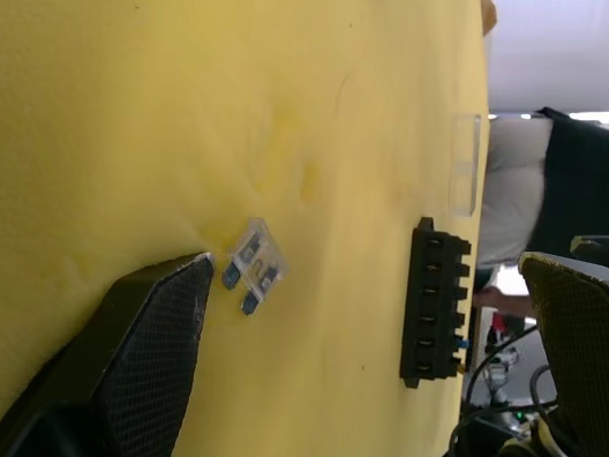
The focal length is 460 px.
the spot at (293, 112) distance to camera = 5.0 inches
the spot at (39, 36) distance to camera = 2.6 inches
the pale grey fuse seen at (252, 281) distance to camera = 4.5 inches
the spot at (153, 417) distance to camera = 2.8 inches
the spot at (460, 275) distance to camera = 11.4 inches
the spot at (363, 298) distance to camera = 7.9 inches
